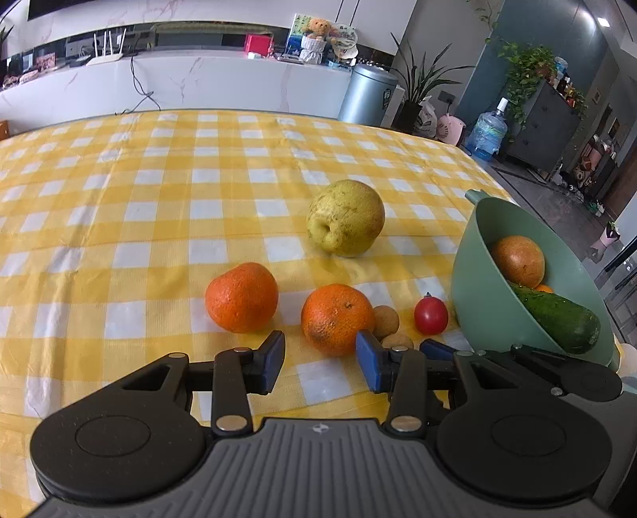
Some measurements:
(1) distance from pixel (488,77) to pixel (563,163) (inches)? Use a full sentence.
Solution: The estimated distance from pixel (563,163) to pixel (488,77) is 81.4 inches.
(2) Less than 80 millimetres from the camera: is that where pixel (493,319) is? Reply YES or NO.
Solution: NO
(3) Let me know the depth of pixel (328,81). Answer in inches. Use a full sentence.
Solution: The z-distance from the camera to pixel (328,81) is 56.7 inches.
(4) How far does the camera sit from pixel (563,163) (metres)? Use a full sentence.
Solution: The estimated depth of pixel (563,163) from the camera is 2.778 metres.
